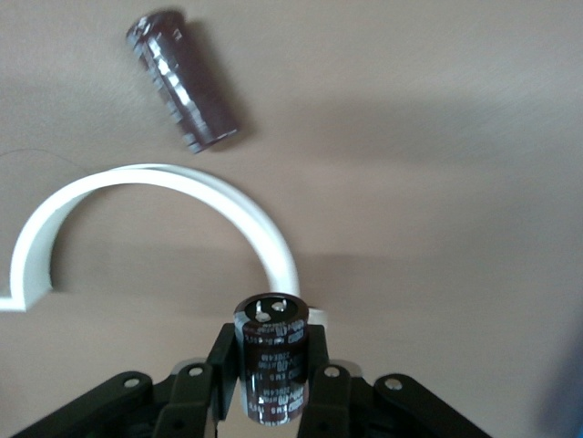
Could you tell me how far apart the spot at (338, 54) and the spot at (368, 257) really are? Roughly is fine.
115 mm
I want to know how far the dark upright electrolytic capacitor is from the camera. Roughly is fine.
134 mm
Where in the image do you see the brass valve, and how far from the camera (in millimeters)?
No brass valve visible
